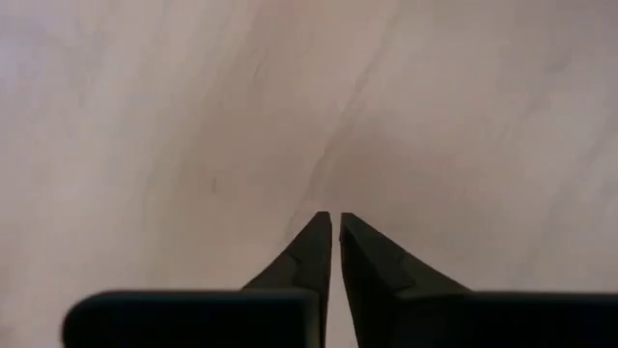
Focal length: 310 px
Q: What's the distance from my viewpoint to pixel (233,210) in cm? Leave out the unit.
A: 12.5
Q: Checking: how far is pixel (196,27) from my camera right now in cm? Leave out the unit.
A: 11.8
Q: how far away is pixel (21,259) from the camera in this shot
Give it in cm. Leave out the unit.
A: 12.8
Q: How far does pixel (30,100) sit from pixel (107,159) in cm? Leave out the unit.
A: 3.7
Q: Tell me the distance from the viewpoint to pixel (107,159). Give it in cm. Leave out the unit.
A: 12.4
